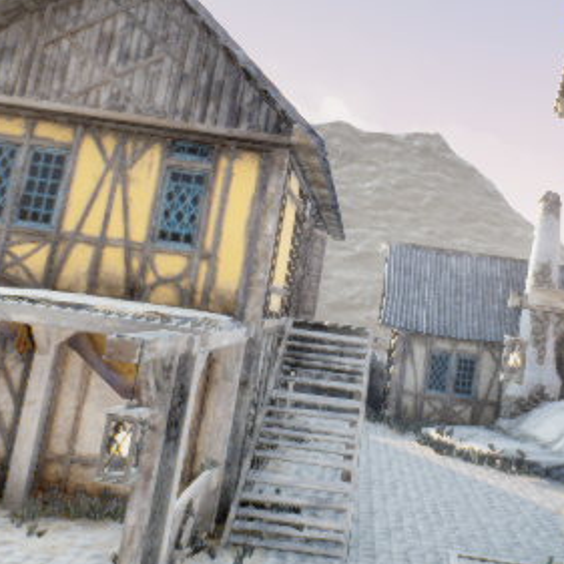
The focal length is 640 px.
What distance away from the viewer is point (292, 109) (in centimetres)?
961

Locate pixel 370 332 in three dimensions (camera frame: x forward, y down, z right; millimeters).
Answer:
(13480, 990, 1913)

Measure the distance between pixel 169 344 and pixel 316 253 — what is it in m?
9.85

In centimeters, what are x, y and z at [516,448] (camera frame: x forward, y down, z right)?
(1704, 442, 637)

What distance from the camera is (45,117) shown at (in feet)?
36.1

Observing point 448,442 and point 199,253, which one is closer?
point 199,253

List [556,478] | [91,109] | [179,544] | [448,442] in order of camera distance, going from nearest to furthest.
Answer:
[179,544]
[91,109]
[556,478]
[448,442]

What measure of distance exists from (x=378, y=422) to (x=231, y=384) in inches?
470

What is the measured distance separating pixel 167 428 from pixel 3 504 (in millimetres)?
4357

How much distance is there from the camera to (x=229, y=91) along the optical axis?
409 inches

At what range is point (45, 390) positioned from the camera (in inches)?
411

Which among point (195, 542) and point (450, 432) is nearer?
point (195, 542)

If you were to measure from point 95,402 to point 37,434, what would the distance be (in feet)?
2.81

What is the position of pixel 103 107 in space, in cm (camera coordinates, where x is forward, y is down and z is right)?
(1068, -286, -278)

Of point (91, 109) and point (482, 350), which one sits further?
point (482, 350)

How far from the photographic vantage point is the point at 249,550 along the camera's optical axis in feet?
30.5

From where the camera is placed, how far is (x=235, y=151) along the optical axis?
1065cm

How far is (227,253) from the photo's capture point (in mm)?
10592

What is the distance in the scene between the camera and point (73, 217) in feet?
35.9

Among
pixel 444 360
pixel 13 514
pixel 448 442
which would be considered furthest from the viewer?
pixel 444 360

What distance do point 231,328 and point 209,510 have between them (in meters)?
2.88

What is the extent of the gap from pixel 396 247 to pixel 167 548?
54.2 ft

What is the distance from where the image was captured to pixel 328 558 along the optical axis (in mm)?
9552
